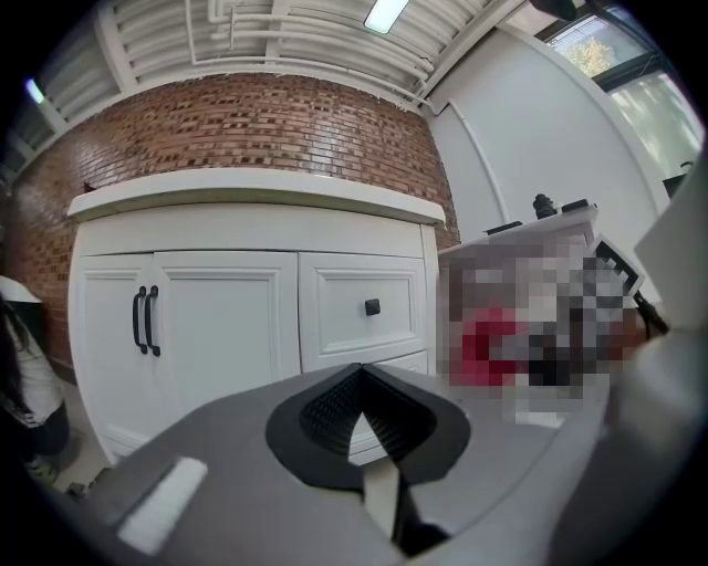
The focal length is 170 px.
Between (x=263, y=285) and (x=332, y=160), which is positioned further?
(x=332, y=160)

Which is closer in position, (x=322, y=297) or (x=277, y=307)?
(x=277, y=307)

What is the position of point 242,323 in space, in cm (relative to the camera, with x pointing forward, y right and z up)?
(24.3, -18.7, -6.8)

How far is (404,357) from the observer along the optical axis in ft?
1.140

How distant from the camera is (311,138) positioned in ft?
2.531

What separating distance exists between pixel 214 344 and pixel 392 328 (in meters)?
0.338

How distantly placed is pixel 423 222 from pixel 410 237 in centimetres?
5.8

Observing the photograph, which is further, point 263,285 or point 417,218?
point 417,218

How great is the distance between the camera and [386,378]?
0.084m

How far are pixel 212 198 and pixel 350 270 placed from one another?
0.290 meters

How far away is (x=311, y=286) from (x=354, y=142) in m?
1.068

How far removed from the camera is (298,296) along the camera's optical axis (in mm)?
280

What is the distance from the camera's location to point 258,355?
24.6cm

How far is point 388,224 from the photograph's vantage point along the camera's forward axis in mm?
363

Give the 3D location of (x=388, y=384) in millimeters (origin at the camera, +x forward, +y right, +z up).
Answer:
(79, 17, -53)

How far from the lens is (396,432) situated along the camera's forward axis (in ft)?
0.230

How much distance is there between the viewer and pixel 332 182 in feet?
0.924
